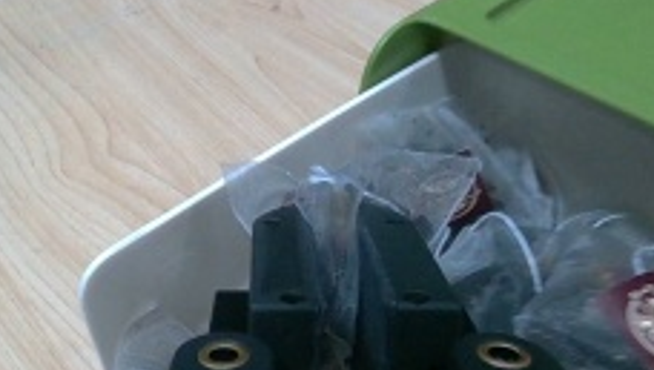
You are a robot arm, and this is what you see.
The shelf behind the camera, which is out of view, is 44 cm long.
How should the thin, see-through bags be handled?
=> Grip them gently, since the thin mesh could tear if it's squeezed or pulled too hard.
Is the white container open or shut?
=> It's open, with the bags inside showing.
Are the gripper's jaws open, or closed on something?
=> Closed on a sheer bag
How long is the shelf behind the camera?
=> 44 cm
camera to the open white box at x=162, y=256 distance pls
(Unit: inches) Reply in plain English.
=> 5.2 in or so.
